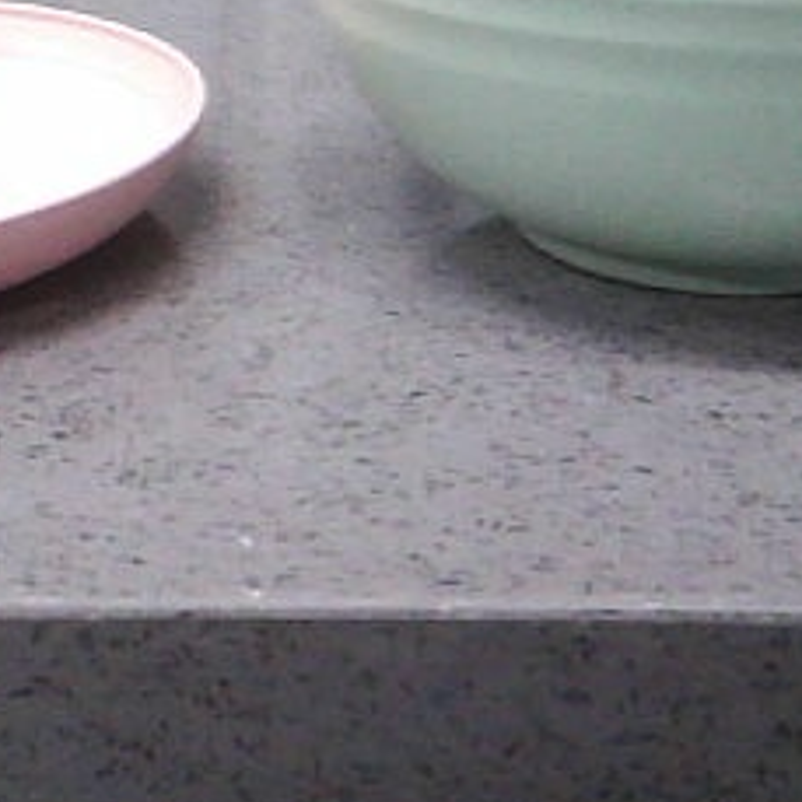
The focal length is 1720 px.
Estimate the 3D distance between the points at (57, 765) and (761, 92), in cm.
15.8
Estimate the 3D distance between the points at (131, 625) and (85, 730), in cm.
1.9
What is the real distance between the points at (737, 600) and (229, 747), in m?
0.079
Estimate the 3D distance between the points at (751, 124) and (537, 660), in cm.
10.1
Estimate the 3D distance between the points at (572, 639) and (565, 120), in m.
0.099
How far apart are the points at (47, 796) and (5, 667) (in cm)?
2.4
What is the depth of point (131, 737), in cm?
25.9
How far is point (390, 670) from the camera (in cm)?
25.4
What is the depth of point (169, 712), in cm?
25.8
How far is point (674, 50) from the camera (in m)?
0.287
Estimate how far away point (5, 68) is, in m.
0.464
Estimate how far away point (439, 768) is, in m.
0.261
